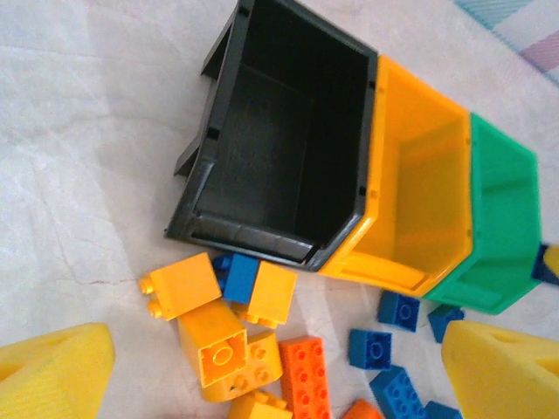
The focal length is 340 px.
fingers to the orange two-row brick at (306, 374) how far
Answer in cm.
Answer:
Roughly 19.0 centimetres
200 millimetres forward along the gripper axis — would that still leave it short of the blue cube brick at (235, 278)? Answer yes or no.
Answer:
No
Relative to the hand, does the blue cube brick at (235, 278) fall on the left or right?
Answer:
Left
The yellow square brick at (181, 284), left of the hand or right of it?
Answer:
Left
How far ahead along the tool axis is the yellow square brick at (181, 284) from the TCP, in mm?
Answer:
Roughly 106 millimetres
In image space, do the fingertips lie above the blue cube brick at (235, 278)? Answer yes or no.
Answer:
No
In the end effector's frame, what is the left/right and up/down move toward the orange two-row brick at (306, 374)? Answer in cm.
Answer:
2.3 centimetres to the right and 15.3 centimetres down
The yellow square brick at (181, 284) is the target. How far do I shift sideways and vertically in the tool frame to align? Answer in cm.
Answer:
5.9 centimetres to the left and 6.4 centimetres down
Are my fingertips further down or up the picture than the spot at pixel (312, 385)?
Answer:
Up
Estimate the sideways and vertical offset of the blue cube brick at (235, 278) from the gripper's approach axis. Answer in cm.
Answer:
2.7 centimetres to the left and 7.3 centimetres down
